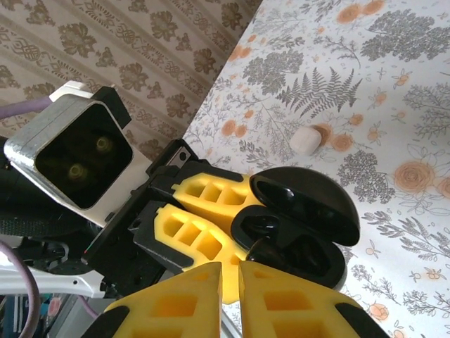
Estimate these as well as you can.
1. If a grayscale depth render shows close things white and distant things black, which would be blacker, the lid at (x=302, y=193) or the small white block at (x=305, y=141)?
The small white block
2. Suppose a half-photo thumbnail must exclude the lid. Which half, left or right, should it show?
Left
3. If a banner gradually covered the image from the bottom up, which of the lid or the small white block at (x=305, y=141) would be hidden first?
The lid
